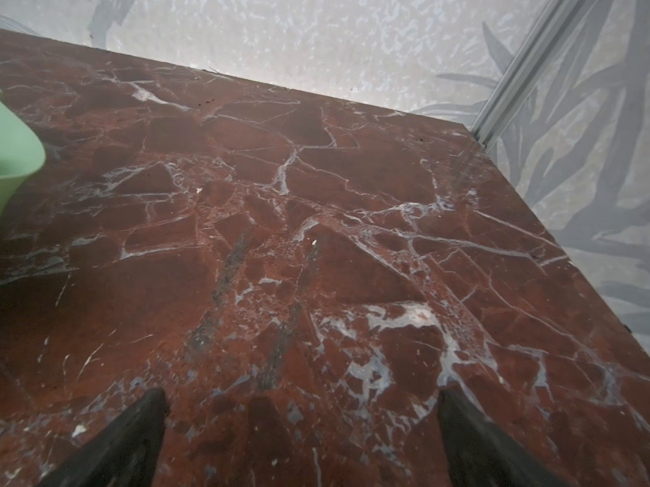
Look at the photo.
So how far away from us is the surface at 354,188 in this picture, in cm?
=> 26.9 cm
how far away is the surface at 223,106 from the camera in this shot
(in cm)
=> 31.1 cm
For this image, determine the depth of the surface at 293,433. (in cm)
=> 12.8 cm
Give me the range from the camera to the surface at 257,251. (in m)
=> 0.190 m
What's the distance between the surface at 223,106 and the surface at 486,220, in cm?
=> 30.7 cm
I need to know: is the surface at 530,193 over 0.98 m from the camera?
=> No
